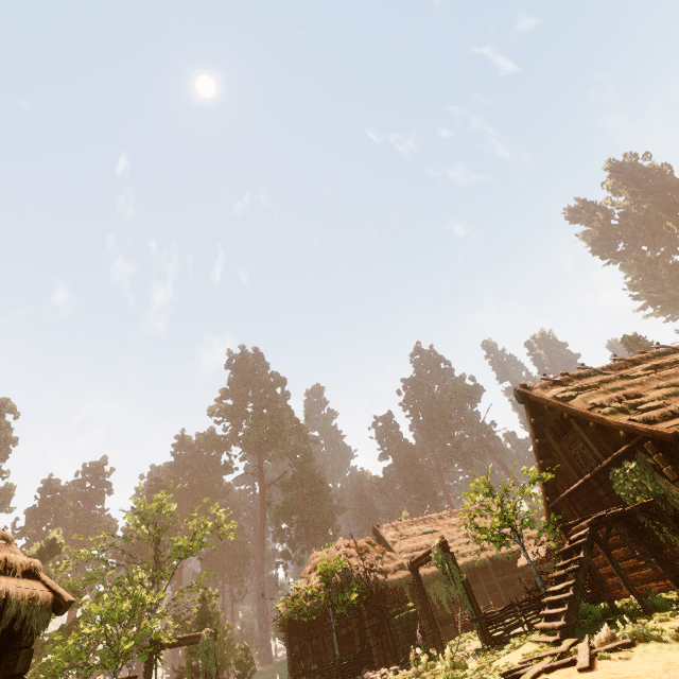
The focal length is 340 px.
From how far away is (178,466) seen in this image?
63.8 m

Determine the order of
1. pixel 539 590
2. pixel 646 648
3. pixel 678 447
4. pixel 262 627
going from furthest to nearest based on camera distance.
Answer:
1. pixel 262 627
2. pixel 539 590
3. pixel 678 447
4. pixel 646 648

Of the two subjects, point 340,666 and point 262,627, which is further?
point 262,627

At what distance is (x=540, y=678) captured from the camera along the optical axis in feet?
21.9

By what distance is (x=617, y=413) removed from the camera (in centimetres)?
1127

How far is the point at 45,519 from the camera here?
44.6 m

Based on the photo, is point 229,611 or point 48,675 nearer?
point 48,675

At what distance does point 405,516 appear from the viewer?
4391cm

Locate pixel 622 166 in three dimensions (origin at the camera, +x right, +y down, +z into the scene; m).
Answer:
(63.92, -39.21, 76.75)

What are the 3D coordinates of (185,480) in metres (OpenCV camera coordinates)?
(-28.02, 25.52, 61.62)

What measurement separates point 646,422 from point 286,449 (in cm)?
6572

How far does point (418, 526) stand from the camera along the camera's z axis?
93.5 ft

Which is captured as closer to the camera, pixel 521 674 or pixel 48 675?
pixel 521 674

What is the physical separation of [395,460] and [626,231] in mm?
73079

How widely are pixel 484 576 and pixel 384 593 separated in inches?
359

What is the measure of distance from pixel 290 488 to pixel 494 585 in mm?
42931

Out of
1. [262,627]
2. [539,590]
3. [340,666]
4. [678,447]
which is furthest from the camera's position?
[262,627]

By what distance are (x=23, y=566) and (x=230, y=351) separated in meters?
73.7

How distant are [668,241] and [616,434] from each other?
8935 centimetres

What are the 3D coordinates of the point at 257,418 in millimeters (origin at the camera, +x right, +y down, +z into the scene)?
(-14781, 14209, 61031)

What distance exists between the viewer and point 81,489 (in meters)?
52.5

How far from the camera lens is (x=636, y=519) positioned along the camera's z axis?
11.3 m

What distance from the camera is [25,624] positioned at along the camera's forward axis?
237 inches
